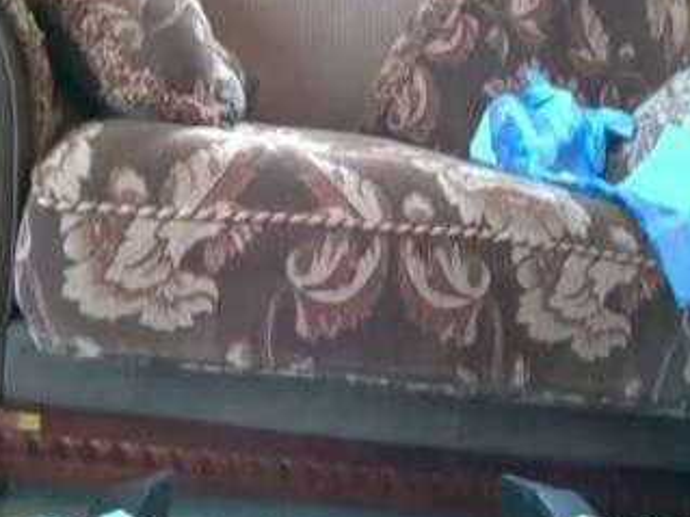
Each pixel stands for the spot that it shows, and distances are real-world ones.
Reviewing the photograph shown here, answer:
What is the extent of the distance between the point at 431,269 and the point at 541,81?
2.225 feet

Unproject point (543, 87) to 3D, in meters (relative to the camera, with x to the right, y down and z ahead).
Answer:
(0.408, -0.265, 1.483)

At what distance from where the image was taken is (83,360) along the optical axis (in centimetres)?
93.2

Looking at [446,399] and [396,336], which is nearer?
[396,336]

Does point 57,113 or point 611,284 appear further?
point 611,284

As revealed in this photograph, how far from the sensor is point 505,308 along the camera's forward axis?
99.0cm

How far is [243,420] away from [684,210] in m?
0.753

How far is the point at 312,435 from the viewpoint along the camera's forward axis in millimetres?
1048

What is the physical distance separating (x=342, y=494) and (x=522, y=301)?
1.113ft

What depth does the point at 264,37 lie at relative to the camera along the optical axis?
5.435 feet

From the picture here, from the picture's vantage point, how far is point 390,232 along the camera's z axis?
0.946m

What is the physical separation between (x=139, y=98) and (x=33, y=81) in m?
0.135

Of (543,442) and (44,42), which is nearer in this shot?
(44,42)

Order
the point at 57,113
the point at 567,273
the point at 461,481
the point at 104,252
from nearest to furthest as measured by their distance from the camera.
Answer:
the point at 104,252
the point at 57,113
the point at 567,273
the point at 461,481

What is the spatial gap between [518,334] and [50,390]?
0.646m

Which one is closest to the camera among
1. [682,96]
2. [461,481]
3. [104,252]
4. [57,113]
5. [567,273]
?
[104,252]

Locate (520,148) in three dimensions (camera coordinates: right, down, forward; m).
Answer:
(0.329, -0.157, 1.361)

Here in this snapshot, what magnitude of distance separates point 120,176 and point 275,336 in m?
0.248

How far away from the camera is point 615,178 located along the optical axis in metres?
1.487

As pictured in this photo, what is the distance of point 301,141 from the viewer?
102.6 cm

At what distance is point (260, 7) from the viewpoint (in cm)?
166.5

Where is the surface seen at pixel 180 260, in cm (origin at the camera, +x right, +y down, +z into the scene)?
(-20.7, 0.2, 87.3)

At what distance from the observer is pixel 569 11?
5.400 feet
